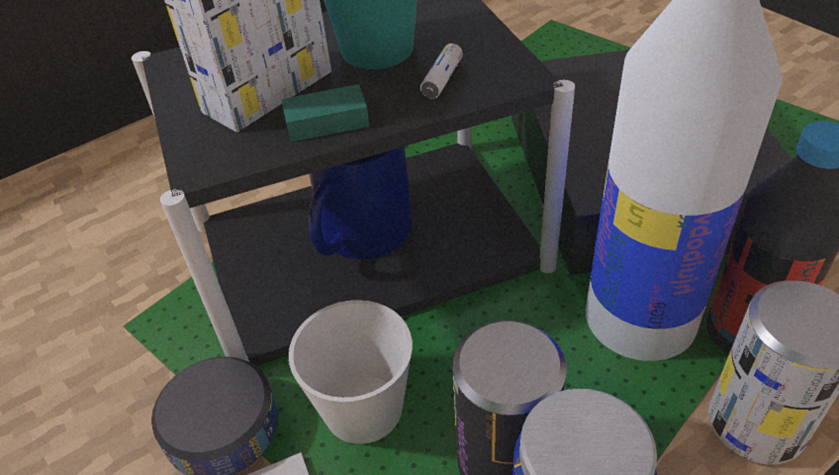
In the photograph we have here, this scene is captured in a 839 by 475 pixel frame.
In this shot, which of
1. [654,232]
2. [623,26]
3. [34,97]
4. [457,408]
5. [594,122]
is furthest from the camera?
[623,26]

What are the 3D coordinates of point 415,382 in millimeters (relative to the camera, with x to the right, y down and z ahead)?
(-3, 111, 565)

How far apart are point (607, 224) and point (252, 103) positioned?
255 millimetres

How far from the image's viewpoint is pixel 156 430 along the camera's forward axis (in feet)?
1.673

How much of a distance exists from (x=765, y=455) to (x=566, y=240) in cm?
22.3

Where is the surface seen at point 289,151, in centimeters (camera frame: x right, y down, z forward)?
(-8.4, -5.5, 47.5)

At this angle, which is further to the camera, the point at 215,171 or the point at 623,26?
the point at 623,26

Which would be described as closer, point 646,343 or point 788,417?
point 788,417

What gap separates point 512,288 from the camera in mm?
625

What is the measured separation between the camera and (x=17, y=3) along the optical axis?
2.487 feet

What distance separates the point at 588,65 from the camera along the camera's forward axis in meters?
0.730

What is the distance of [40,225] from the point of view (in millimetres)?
721

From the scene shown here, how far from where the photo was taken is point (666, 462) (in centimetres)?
50.8

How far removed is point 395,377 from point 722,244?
0.771 ft

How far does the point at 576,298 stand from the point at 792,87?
39.9 cm

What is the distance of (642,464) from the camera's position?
13.95 inches

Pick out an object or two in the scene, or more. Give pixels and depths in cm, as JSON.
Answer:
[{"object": "block", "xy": [326, 113], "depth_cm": 47.5}, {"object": "can", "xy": [501, 391], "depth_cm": 41.3}]

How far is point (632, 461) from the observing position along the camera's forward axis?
356 millimetres
